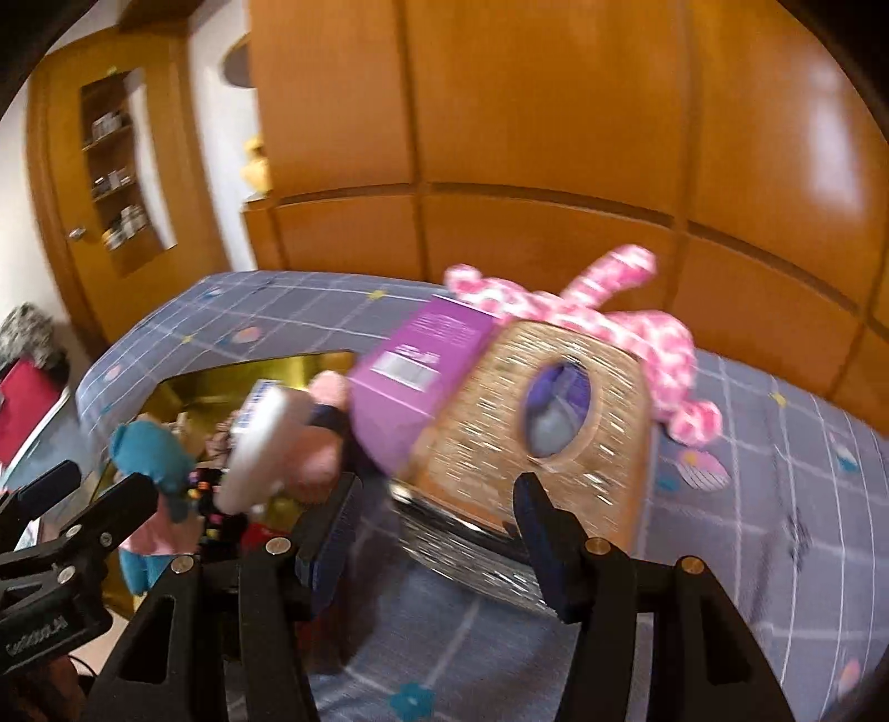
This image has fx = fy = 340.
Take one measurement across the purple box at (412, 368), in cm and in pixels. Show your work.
Physical span ≈ 13.2 cm
Opposite edges: (360, 442), (459, 302)
Span in pixels = √((459 - 360)² + (442 - 302)²) = 171 px
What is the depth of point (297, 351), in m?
0.42
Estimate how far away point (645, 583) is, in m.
0.06
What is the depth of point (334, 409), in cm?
28.2
